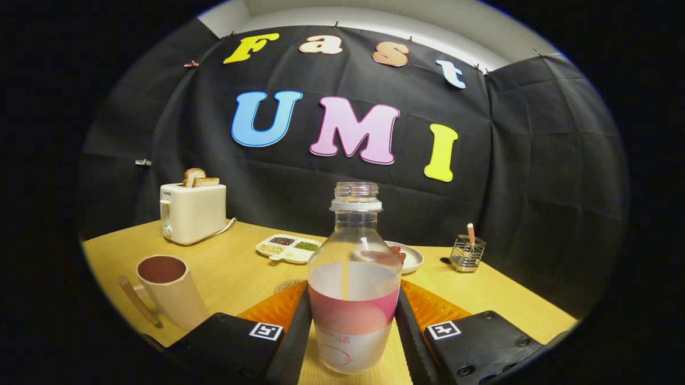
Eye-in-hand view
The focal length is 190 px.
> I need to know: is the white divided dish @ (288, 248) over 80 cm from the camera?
nope
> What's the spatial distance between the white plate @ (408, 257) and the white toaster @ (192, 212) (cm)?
58.0 cm
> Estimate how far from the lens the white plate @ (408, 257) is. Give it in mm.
466 mm
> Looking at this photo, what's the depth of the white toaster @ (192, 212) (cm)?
36.1 cm
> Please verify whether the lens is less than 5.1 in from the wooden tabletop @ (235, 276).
nope
